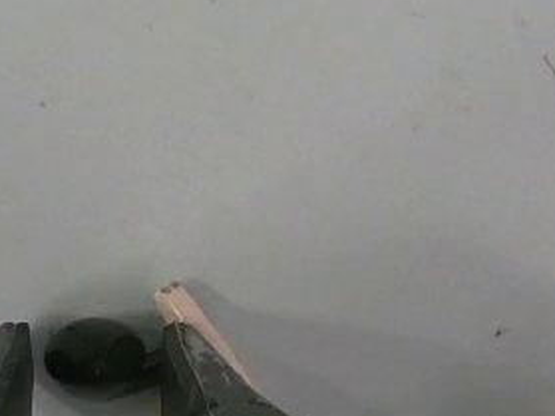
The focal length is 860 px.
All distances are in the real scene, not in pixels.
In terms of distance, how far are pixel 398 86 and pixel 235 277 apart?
0.159 ft

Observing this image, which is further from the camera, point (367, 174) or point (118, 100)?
point (367, 174)

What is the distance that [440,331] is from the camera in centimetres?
18.3

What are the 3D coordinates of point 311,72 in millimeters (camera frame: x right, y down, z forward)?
(5, -25, 165)

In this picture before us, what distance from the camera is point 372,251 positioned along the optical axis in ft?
0.573

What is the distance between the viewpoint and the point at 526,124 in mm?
186

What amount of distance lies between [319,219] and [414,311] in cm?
2.9

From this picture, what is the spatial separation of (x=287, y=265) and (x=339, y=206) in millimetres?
15

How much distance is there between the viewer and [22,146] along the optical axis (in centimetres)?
14.4

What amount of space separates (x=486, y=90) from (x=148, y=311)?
8.0 centimetres

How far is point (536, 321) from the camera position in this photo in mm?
192

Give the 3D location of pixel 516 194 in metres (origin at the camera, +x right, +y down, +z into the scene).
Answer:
(0.047, -0.003, 0.187)

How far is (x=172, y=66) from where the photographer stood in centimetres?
15.4

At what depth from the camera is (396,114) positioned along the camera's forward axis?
0.174 meters

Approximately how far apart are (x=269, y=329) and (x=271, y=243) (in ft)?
0.054

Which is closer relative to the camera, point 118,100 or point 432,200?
point 118,100

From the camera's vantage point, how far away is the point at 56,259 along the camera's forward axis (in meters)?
0.148

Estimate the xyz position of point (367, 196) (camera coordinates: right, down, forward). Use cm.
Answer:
(1.6, -0.2, 17.3)

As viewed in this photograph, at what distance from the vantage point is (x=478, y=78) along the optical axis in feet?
0.592

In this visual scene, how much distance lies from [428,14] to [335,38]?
0.020 meters
